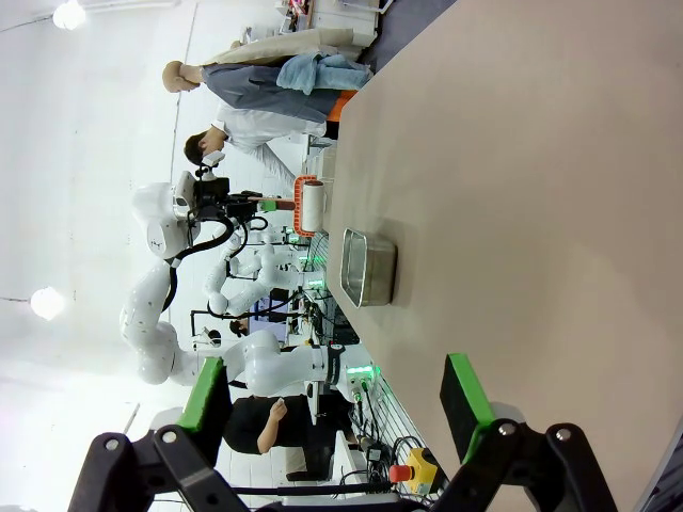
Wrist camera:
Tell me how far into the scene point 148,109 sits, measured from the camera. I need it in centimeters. 421 cm
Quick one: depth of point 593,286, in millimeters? 236 mm
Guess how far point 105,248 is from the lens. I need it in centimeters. 433 cm
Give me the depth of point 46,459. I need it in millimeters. 2157 mm
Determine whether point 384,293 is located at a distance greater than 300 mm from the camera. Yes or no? Yes
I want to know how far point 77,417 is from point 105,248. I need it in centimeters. 230 cm
